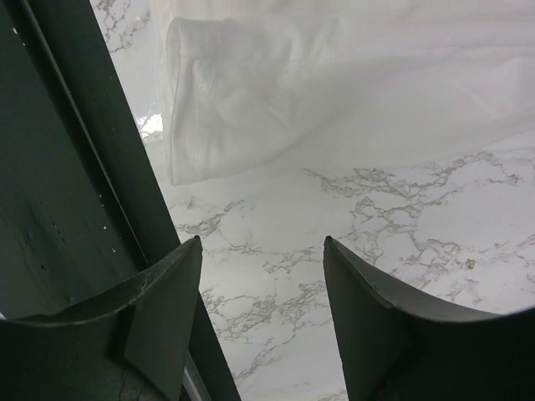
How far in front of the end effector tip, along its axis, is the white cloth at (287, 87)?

I'd say 9.6 cm.

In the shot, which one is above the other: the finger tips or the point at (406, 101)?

In the shot, the point at (406, 101) is above the finger tips.

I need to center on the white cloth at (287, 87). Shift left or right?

Right!

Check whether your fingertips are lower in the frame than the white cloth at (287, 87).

Yes.

